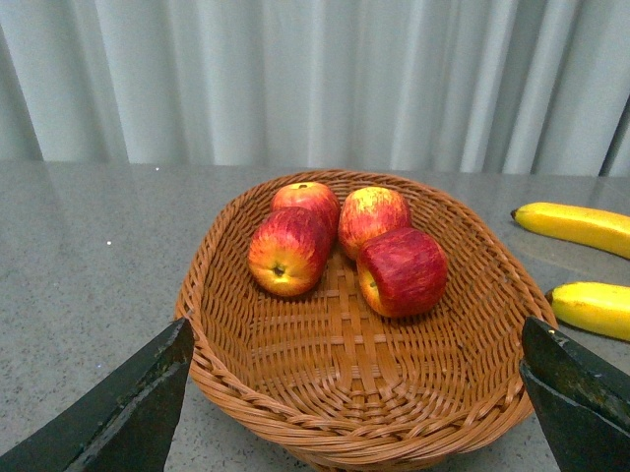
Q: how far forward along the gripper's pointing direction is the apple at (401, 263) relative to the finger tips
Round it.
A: 16 cm
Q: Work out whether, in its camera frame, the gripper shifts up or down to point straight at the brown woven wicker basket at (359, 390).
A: Down
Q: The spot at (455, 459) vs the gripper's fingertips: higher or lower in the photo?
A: Lower
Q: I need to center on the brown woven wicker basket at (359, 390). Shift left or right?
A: Right
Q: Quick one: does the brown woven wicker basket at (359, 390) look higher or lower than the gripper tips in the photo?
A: Lower
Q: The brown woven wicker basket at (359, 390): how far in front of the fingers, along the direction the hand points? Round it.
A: 10 cm
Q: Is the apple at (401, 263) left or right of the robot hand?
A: Right
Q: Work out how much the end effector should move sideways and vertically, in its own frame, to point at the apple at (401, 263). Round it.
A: 5 cm right and 9 cm down
